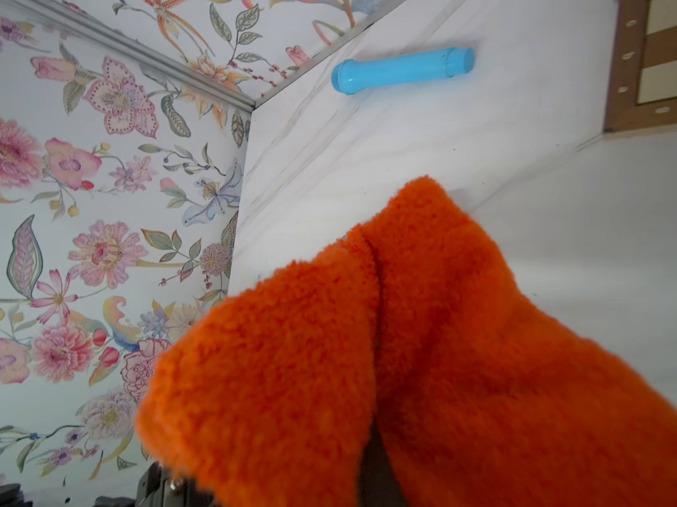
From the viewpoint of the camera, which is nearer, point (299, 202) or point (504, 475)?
point (504, 475)

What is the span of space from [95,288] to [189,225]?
0.253 m

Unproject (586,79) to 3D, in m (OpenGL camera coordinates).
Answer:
(0.222, 0.146, -0.257)

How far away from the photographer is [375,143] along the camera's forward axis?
436mm

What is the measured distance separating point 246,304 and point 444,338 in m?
0.058

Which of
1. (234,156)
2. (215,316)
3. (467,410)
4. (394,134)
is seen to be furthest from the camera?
(234,156)

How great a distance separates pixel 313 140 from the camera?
1.838 feet

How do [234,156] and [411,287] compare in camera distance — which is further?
[234,156]

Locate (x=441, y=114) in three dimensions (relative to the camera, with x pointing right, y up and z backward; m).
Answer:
(0.129, 0.164, -0.358)

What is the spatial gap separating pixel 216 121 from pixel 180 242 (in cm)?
34.8

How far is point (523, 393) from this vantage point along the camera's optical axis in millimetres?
77

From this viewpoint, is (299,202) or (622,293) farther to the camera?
(299,202)

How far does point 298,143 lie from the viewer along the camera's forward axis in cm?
60.0

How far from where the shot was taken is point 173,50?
26.10 inches

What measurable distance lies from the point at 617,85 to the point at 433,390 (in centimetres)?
29.3

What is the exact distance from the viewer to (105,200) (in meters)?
0.656

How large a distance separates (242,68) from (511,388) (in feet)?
2.744

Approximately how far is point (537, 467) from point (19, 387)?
0.914 m

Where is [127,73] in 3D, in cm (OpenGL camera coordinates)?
(-51.9, 41.4, -66.3)

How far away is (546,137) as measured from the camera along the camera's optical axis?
0.275 m

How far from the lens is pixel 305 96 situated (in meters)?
0.602

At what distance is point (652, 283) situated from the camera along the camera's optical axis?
8.66 inches

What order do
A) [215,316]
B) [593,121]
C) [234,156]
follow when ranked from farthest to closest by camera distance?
[234,156], [593,121], [215,316]
